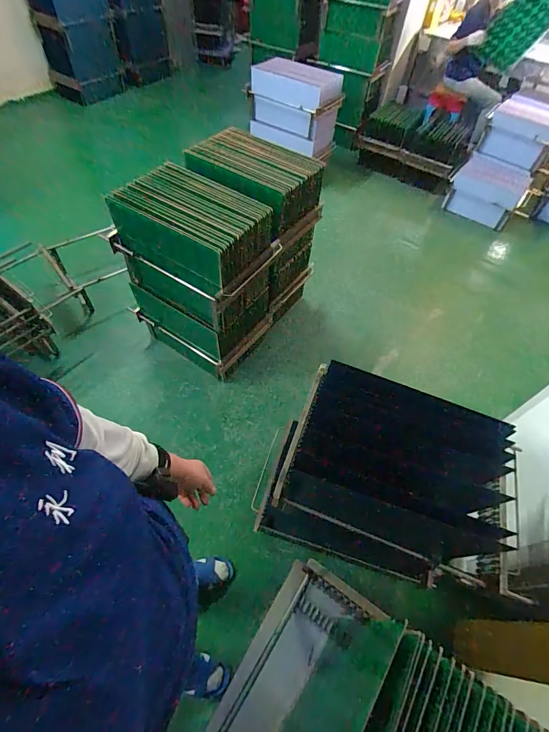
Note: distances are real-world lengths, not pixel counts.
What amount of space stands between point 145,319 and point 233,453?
0.842m

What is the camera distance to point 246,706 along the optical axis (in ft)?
2.587

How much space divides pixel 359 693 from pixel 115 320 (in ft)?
6.308

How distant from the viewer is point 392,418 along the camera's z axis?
0.968 m

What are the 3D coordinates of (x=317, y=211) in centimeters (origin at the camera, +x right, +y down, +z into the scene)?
(21.3, -76.6, 174.7)

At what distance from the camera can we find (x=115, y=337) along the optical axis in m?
1.946

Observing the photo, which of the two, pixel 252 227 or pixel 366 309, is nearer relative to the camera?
pixel 252 227

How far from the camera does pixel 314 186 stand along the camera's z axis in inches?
62.98

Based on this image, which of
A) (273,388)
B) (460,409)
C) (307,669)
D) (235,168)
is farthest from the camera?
(273,388)

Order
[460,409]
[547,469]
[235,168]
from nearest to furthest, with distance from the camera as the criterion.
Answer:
[460,409]
[547,469]
[235,168]

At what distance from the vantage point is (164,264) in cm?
139.6

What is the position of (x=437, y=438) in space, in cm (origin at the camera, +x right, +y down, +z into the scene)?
(43.5, 19.3, 94.3)

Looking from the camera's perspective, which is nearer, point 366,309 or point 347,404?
point 347,404

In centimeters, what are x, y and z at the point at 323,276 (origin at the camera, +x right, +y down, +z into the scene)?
(33.1, -60.1, 236.3)

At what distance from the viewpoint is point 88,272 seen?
2.100 m

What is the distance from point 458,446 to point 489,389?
1.281 meters

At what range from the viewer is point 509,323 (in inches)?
90.20

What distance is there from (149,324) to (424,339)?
63.95 inches

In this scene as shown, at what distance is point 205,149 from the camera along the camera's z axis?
1.574 metres

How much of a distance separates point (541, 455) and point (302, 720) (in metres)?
0.996

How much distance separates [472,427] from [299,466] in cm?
47.3

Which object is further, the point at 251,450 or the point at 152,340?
the point at 152,340

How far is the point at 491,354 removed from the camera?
2.133 metres
